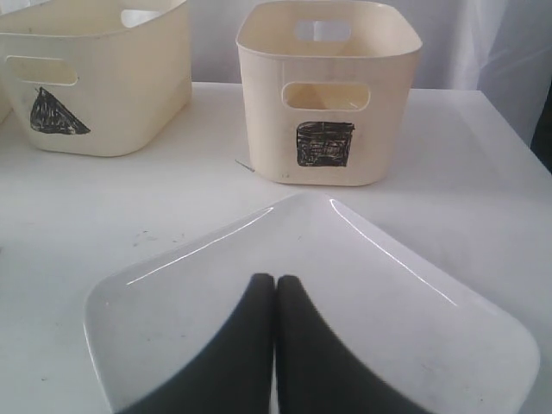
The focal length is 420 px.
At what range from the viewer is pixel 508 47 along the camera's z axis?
0.703 metres

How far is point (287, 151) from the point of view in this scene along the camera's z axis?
42.9 cm

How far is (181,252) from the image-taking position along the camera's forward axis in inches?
14.57

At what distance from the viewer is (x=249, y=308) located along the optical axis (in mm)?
94

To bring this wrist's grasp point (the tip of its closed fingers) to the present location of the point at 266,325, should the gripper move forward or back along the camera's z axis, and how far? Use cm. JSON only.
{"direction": "back", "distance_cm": 3.3}

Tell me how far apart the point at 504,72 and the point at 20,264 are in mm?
755

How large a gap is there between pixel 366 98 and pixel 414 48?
0.103 m

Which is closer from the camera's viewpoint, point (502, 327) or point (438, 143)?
point (502, 327)

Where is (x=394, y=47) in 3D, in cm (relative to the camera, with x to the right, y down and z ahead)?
(12.9, -15.2, 46.3)

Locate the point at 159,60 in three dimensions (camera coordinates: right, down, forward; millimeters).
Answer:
(-139, -154, 517)

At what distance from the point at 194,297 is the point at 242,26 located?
268 millimetres

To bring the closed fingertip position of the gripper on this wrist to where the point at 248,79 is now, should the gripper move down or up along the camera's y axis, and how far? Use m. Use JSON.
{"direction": "up", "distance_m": 0.131}

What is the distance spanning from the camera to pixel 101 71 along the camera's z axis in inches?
17.16

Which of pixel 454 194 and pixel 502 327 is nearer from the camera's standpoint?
pixel 502 327

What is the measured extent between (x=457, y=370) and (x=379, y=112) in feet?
0.720

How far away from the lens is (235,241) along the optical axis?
386 millimetres

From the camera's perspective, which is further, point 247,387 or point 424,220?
point 424,220

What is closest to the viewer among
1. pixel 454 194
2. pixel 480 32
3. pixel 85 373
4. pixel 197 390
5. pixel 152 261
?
pixel 197 390

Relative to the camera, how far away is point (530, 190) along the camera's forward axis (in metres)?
0.453

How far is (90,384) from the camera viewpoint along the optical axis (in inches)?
11.02

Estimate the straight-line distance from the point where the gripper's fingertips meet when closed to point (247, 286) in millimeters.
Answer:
231

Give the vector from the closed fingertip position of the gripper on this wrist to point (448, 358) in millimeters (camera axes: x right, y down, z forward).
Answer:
(118, 83, 170)

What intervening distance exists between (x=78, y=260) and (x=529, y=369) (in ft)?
1.171

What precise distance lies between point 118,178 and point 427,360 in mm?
367

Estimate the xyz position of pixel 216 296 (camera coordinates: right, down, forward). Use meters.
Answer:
(-0.047, 0.086, 0.338)

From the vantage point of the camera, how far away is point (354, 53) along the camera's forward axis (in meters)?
0.571

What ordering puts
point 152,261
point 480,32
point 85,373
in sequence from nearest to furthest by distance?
point 85,373
point 152,261
point 480,32
